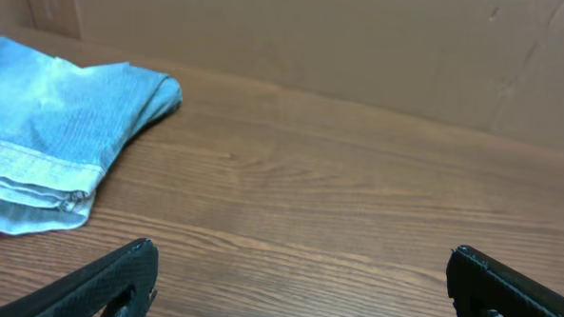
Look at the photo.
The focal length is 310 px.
Right now, the cloth @ (74, 108) is 33.6 cm from the gripper tips.
